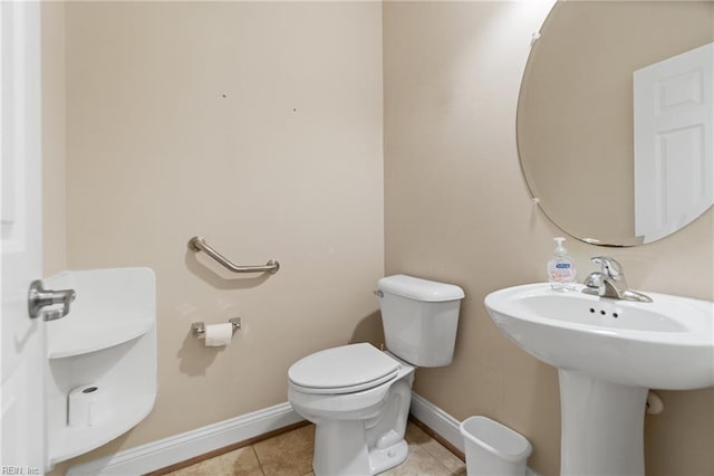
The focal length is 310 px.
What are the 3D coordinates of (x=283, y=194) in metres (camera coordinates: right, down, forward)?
(-0.37, -0.21, 1.57)

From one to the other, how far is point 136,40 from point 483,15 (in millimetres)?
1406

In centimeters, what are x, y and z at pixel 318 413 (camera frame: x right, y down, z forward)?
(-14, 63, 113)

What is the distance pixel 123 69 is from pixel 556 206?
170cm

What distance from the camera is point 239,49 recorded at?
1.45 m

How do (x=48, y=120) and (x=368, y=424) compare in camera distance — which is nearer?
(x=48, y=120)

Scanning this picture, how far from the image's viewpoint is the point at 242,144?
147 centimetres

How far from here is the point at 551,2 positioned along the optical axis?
107cm

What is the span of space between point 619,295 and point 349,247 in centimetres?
119

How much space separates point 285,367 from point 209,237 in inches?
29.1

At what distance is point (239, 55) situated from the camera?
1454 mm

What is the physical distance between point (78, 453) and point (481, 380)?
4.78 ft

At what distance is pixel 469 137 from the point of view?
1.37 metres

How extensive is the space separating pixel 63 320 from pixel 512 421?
1.71 meters

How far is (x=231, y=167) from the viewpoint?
1443mm

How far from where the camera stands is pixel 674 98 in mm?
845

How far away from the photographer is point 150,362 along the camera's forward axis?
50.6 inches

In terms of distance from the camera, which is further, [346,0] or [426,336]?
[346,0]

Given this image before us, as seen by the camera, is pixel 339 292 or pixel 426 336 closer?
pixel 426 336

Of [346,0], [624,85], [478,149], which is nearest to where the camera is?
[624,85]

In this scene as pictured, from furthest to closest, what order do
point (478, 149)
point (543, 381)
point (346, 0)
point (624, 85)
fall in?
1. point (346, 0)
2. point (478, 149)
3. point (543, 381)
4. point (624, 85)

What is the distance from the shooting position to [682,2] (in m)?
0.83

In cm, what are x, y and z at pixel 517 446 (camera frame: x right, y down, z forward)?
(59, 77, 116)
